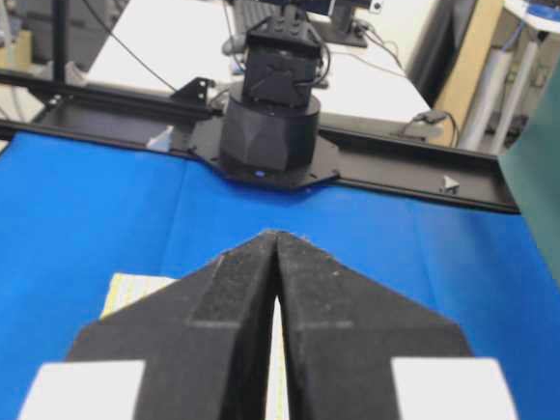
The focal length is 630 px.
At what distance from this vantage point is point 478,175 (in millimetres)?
1014

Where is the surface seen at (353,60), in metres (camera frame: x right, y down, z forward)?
(0.177, -0.358, 1.509)

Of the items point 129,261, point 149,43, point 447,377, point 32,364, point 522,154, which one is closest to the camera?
point 447,377

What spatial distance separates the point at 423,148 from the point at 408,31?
36.12 inches

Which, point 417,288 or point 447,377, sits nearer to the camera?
point 447,377

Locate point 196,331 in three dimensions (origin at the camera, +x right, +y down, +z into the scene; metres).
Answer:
(-0.012, 0.017, 0.087)

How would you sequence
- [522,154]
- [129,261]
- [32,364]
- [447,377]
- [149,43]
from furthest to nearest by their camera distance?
[149,43] > [522,154] > [129,261] > [32,364] > [447,377]

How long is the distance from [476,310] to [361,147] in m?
0.416

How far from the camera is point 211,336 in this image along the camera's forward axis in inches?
3.41

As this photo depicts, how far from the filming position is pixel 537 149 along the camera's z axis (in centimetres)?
79.8

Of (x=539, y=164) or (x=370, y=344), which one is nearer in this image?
(x=370, y=344)

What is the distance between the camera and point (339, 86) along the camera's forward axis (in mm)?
1306

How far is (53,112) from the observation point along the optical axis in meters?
0.928

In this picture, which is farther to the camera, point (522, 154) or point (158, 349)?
point (522, 154)

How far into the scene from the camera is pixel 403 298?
10.0 cm

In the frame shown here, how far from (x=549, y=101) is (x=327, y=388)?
0.788 meters

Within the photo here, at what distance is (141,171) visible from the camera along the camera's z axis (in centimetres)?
80.6

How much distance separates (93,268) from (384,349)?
563mm

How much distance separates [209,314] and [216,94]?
3.106ft

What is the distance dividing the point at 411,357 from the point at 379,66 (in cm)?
149.2

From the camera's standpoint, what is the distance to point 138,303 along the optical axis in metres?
0.097

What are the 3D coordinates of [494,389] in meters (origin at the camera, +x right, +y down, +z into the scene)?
(0.027, 0.022, 0.078)

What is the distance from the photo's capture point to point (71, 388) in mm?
78
